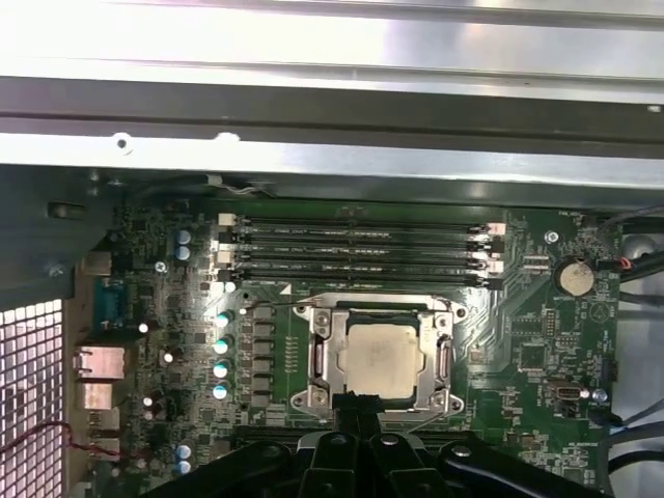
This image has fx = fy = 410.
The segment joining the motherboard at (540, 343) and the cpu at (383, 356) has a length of 9.8 cm.
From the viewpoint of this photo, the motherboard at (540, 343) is 24.8 cm away.
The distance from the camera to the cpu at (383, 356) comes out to 23.8 cm.
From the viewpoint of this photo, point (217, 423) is 24.6 cm away.
